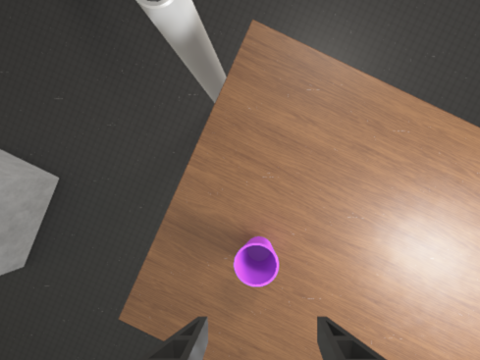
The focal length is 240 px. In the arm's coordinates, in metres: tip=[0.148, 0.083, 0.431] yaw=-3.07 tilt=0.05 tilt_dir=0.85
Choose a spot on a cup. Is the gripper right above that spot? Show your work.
Cup: at (256, 262)
Going straight down, the gripper lands at: (268, 216)
Gap right in the picture ≈ -0.022 m
Gap up in the picture ≈ -0.086 m
Picture right, in the arm's axes = (cos(yaw), sin(yaw)) = (cos(-3.07), sin(-3.07)) = (-0.997, -0.072)
Picture up, in the arm's axes = (-sin(yaw), cos(yaw)) = (0.072, -0.997)
Move = gap right × picture right + gap up × picture up = -0.022 × (-0.997, -0.072) + (-0.086) × (0.072, -0.997) = (0.016, 0.087) m
New position = tip + move = (0.148, 0.083) + (0.016, 0.087) = (0.164, 0.170) m
Length of the move = √(0.016² + 0.087²) = 0.088 m
Lined up (within 0.02 m)? 0.088 ≥ 0.02, so no
